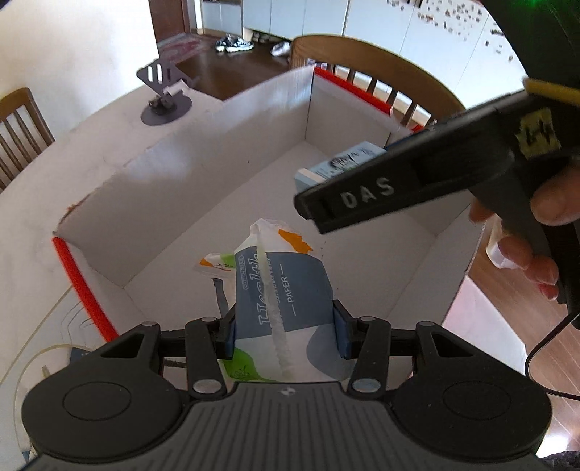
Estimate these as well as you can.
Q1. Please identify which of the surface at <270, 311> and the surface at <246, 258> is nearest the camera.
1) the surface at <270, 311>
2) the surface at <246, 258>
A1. 1)

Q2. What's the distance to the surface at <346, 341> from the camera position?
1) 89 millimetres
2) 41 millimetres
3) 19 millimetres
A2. 1)

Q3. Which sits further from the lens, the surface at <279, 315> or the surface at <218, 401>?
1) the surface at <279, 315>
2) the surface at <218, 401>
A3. 1)

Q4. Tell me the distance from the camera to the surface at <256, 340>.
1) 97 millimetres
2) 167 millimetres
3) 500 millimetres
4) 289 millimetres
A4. 1)

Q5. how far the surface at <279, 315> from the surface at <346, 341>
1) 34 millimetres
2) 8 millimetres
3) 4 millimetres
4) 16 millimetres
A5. 1)

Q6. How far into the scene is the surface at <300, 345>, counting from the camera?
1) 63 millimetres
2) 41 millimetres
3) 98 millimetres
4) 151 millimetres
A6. 3)

